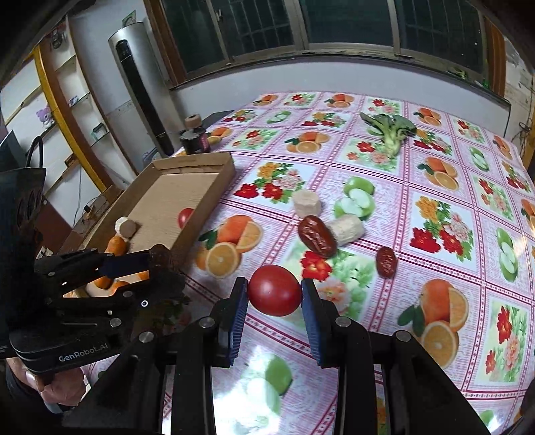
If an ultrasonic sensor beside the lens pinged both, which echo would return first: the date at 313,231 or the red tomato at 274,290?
the red tomato
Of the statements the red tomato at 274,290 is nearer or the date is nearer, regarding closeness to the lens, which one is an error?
the date is nearer
